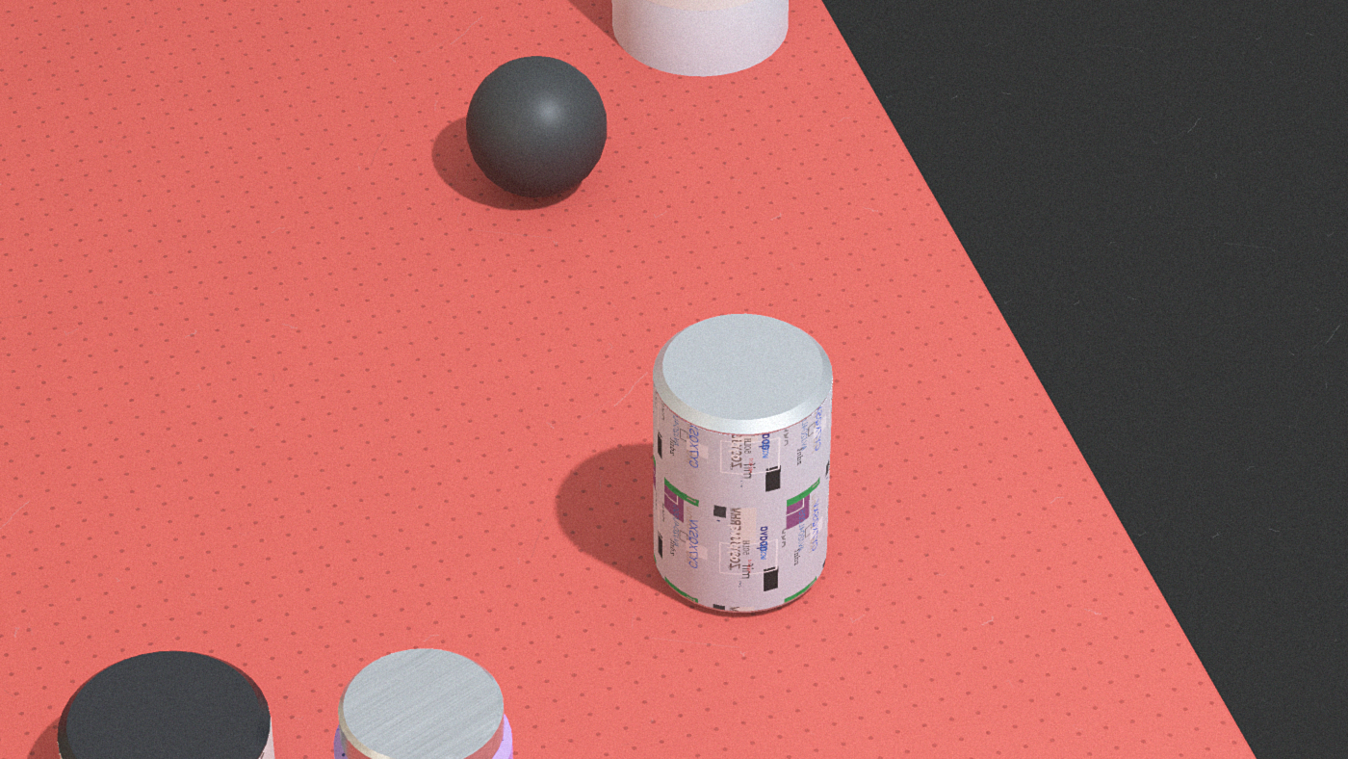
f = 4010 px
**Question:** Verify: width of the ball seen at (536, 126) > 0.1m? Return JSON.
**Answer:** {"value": false}

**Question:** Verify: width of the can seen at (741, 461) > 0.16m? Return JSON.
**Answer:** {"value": false}

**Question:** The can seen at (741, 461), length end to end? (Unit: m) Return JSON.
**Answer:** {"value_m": 0.13}

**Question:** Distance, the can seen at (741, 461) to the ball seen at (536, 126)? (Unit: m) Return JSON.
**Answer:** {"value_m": 0.29}

